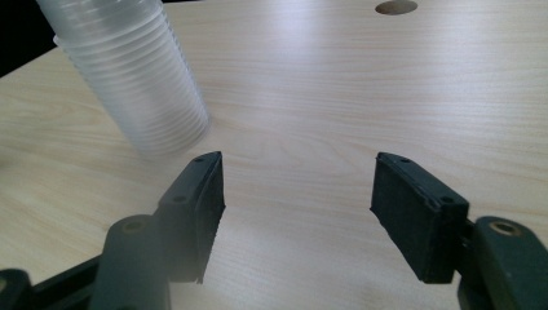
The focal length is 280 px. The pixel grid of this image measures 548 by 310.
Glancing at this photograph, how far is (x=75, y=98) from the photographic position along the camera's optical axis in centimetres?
33.3

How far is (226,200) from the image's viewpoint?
0.183 m

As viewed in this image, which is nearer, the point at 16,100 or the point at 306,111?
the point at 306,111

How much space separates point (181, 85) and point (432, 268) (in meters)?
0.189

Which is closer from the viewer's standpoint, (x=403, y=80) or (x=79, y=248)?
(x=79, y=248)

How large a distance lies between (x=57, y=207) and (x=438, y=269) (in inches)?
9.66

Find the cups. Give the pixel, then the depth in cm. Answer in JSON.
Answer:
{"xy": [132, 71], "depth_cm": 17.9}

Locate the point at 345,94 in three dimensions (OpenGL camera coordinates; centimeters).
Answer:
(6.2, 5.1, -24.0)

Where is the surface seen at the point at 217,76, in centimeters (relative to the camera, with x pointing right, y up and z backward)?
(-6.1, 8.5, -30.5)

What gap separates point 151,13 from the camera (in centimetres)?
17.4

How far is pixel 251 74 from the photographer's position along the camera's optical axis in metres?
0.295

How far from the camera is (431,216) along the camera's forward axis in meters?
0.070

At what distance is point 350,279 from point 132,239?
4.31 inches

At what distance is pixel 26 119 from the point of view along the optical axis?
32.0 centimetres

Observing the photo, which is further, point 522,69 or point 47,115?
point 47,115

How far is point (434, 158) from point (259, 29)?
29.2cm

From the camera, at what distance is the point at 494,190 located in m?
0.154

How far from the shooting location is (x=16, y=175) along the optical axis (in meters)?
0.247
